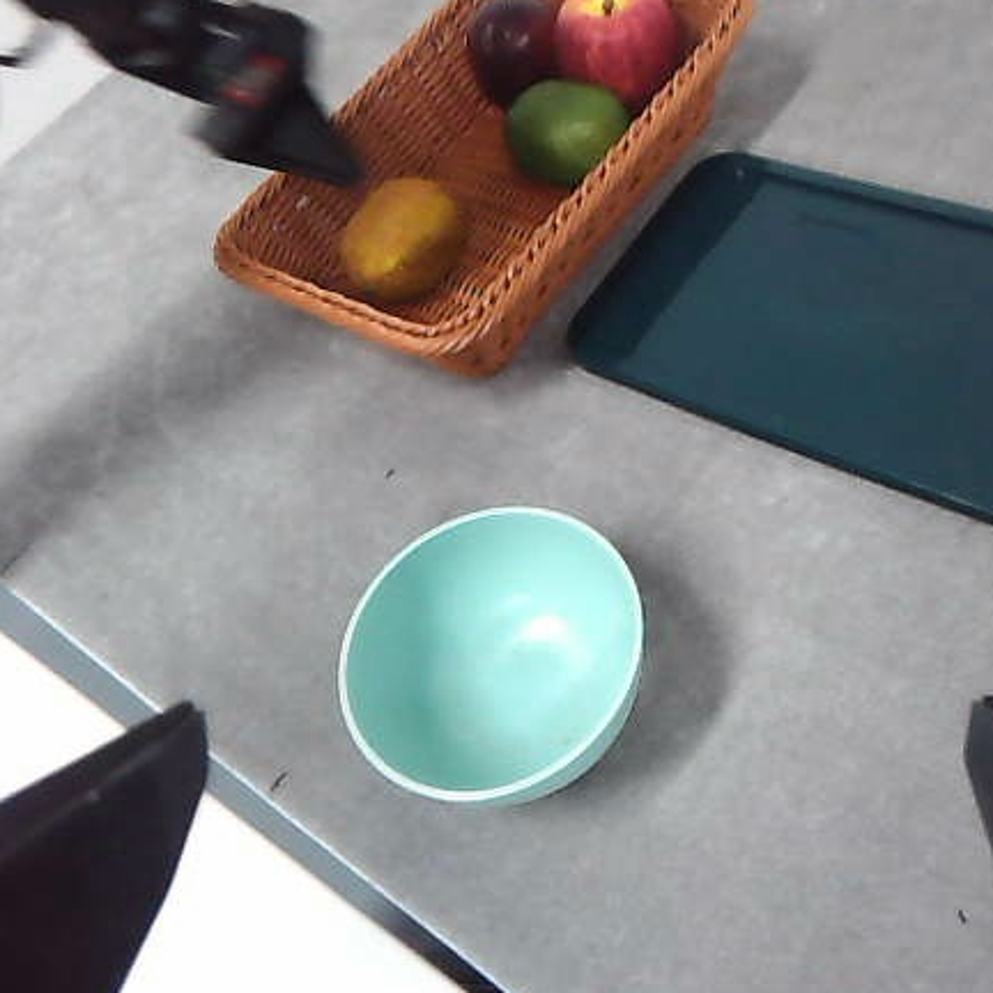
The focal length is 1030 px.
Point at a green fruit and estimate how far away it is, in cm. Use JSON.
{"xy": [568, 129], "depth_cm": 55.2}
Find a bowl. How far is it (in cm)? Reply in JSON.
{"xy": [493, 656], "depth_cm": 44.0}
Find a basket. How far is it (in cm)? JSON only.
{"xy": [502, 316], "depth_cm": 48.6}
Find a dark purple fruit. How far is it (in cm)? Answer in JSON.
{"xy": [511, 33], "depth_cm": 58.7}
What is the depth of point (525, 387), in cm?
53.1
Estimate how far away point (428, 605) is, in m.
0.43
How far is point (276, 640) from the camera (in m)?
0.48
